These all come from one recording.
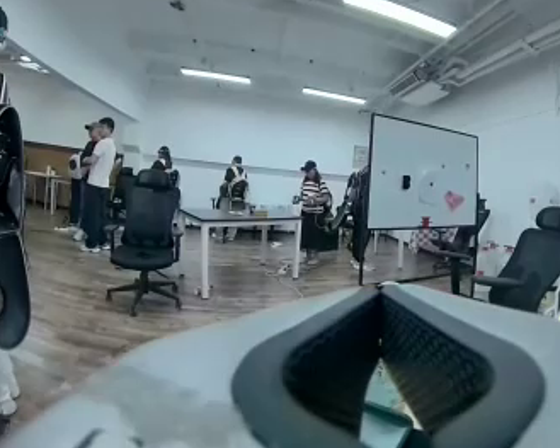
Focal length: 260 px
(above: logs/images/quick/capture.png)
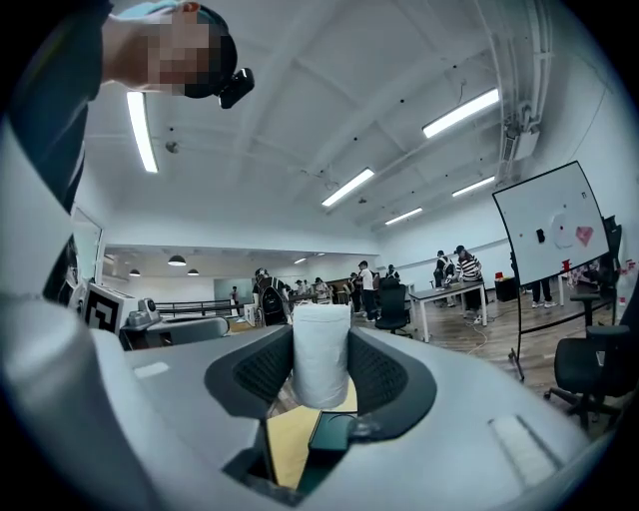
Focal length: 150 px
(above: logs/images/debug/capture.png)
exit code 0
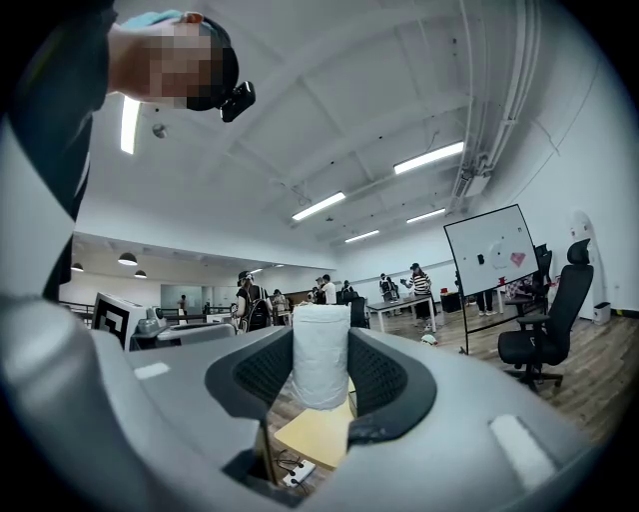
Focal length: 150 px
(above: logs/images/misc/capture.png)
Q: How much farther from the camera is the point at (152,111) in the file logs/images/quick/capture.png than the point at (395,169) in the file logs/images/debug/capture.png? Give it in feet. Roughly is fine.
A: 7 ft.
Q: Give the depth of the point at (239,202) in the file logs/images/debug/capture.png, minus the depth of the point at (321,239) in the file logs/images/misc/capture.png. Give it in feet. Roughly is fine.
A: -8 ft.
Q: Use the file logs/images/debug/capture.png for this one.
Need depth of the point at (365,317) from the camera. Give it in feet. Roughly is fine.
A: 14 ft.
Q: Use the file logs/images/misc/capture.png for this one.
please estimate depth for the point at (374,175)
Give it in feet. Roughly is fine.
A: 10 ft.
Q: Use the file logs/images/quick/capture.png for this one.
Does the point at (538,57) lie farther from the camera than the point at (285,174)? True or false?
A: False.
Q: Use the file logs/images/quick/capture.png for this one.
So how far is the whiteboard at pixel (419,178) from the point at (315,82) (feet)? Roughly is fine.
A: 11 ft.
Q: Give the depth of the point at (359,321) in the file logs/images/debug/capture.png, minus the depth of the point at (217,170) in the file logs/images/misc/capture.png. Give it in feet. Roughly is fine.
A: 5 ft.
